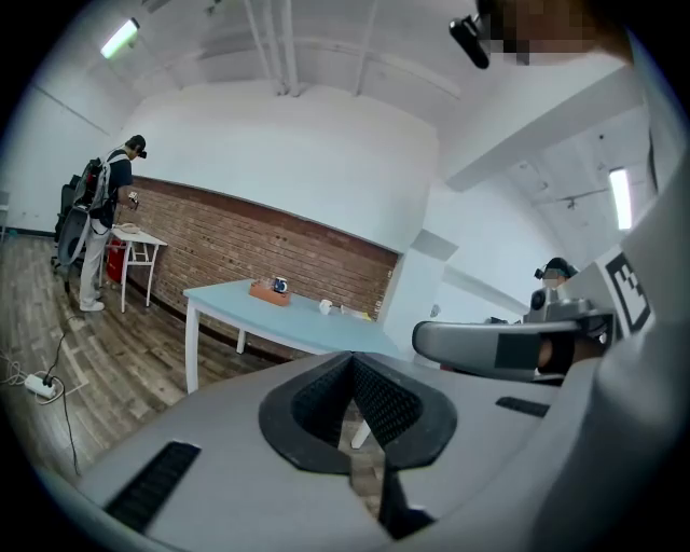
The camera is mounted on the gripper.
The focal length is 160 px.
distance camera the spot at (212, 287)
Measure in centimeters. 80.5 cm
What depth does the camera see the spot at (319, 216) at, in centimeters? 130.4 cm
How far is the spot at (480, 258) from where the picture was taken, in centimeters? 146.1 cm
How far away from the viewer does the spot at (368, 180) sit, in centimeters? 133.4 cm
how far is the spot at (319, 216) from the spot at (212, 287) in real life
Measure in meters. 0.942 m
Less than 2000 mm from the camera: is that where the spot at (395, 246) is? yes
